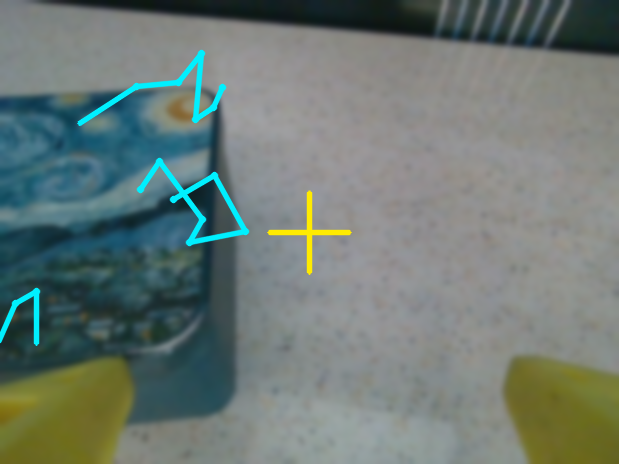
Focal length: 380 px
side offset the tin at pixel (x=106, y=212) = 71 mm left
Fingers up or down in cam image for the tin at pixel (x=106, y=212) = up
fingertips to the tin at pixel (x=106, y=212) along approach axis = 49 mm
